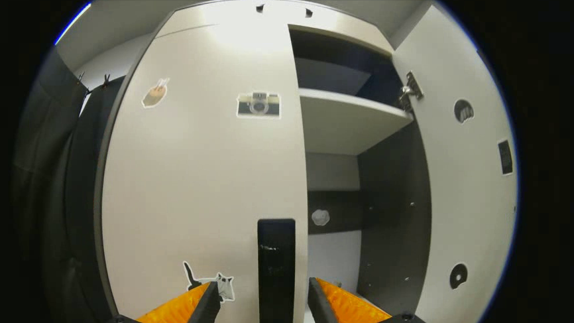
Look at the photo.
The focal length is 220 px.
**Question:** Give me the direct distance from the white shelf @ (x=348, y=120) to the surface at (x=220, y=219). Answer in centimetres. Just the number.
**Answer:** 29.4

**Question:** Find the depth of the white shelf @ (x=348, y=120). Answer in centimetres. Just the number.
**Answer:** 37.2

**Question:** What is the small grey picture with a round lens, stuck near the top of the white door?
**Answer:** A camera sticker

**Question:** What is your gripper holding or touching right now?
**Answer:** It doesn't appear to be holding anything, though its fingers are close to a dark vertical handle on the white door.

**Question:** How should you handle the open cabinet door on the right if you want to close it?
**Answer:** Push it gently near its free edge, away from the hinges, so that it swings shut smoothly.

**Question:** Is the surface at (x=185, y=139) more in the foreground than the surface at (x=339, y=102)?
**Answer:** Yes

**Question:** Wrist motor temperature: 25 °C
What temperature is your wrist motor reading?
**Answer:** 25 °C

